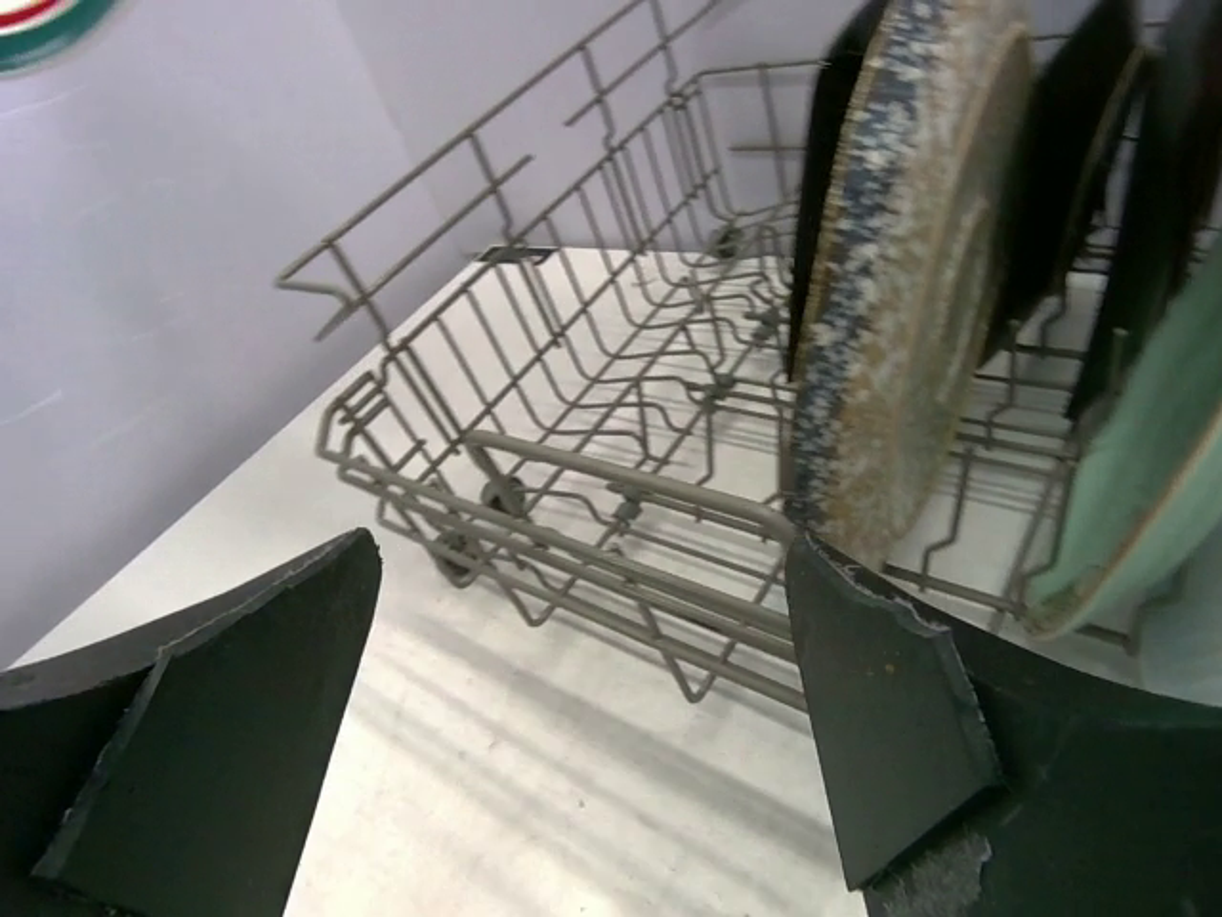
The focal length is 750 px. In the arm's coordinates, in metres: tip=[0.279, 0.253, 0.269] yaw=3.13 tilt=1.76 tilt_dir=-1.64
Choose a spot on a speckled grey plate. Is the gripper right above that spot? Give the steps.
Speckled grey plate: at (909, 253)
Going straight down, the gripper lands: below the image
Offset right in the image ≈ 0.092 m
Offset up in the image ≈ 0.097 m
Image right, in the arm's axes = (cos(yaw), sin(yaw)) = (cos(3.13), sin(3.13)) = (-1.000, 0.012)
Image up, in the arm's axes = (-sin(yaw), cos(yaw)) = (-0.012, -1.000)
Move = offset right * image right + offset up * image up = 0.092 * (-1.000, 0.012) + 0.097 * (-0.012, -1.000) = (-0.093, -0.096) m
New position = tip + move = (0.279, 0.253) + (-0.093, -0.096) = (0.186, 0.157) m
Distance to move = sqrt((-0.093)^2 + (-0.096)^2) = 0.134 m
Lined up (within 0.02 m)? 0.134 >= 0.02, so no
